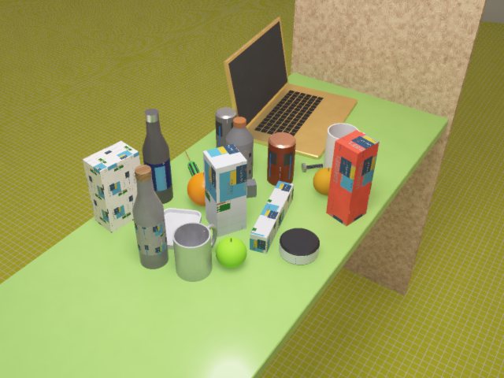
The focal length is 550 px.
Looking through the camera, the can at [299, 246] is about 1.1 metres away.
Looking through the camera, the box at [113, 184] is about 1.2 metres away.
Looking through the camera, the bottle at [157, 157] is about 1.2 metres away.
Looking through the camera, pixel [404, 261] is about 2.0 metres away.
